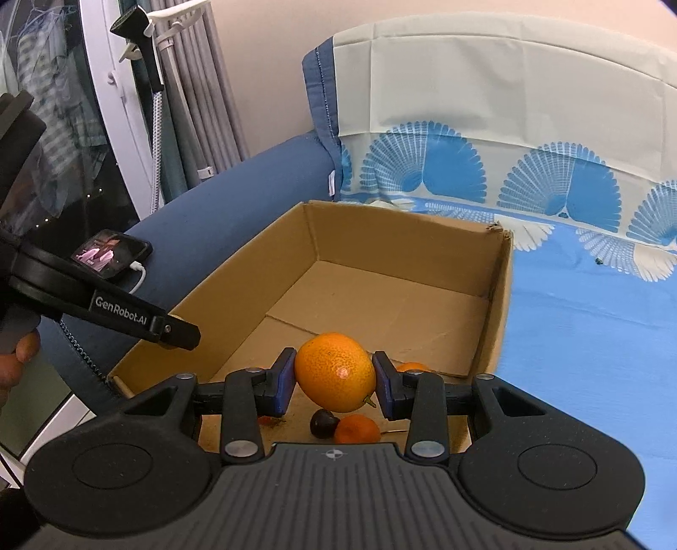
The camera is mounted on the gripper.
What's the camera depth reading for the dark round fruit at pixel [323, 423]? Tell me briefly.
25.5 cm from the camera.
need distance point [123, 67] to the dark round fruit at pixel [323, 423]
Tell me briefly.
Roughly 116.3 cm in a straight line.
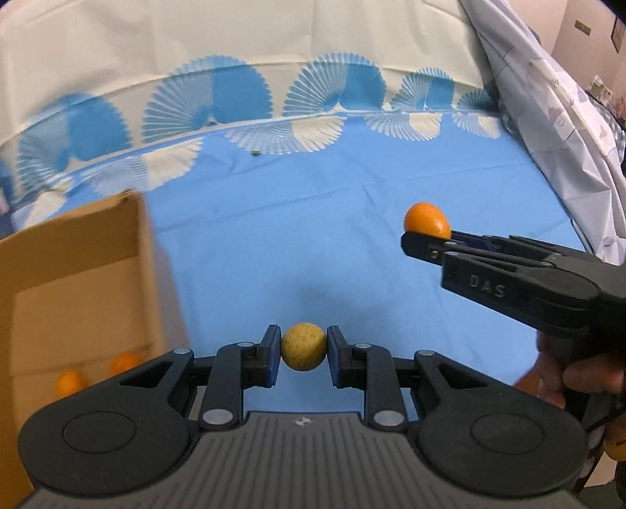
What's the camera depth reading for the small round yellow-brown fruit at pixel [304, 351]? Tell me briefly.
12.4 cm from the camera.
need distance the blue tablecloth at pixel [352, 219] to the small round yellow-brown fruit at pixel [304, 351]
Tell me briefly.
Roughly 33.4 cm in a straight line.
